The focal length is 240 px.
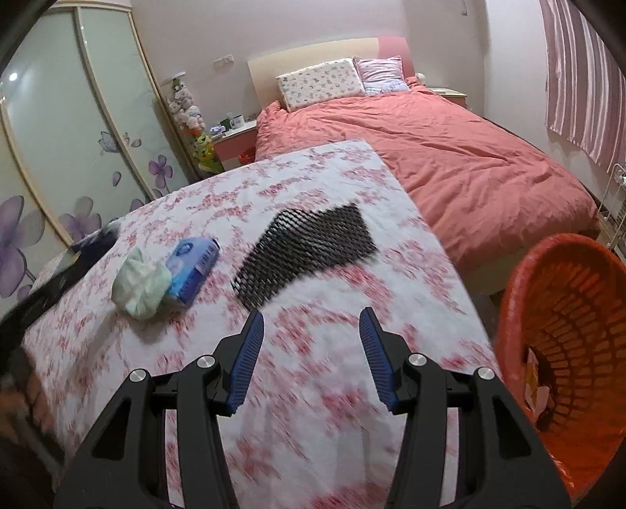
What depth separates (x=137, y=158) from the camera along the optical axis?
128.0 centimetres

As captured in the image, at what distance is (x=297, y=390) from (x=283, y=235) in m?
0.139

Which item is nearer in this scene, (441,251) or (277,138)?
(441,251)

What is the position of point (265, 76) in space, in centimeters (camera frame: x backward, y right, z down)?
(-160.8, -40.0, -150.6)

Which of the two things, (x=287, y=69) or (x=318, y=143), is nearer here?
(x=318, y=143)

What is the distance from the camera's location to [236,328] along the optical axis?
0.566 ft

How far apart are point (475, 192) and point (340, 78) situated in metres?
1.602

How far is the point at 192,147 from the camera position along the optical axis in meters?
1.916

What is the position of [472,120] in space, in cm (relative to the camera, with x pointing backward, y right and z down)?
(-101.1, 92.1, -77.3)

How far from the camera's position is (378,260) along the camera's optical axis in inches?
7.44

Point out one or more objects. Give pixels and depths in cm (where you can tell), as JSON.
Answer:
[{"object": "green cloth", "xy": [141, 284], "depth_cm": 19.6}, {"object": "black mesh mat", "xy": [309, 251]}, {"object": "orange basket", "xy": [567, 313]}, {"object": "pink duvet", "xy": [450, 157], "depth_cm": 76.8}]

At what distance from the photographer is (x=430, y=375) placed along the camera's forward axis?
6.6 cm

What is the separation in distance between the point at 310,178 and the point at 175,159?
83.46 inches

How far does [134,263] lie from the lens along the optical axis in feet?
0.682

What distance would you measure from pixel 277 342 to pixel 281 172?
0.252 m

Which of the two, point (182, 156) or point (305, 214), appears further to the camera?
point (182, 156)

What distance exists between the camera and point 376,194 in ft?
0.824

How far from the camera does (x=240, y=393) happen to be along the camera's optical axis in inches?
2.90
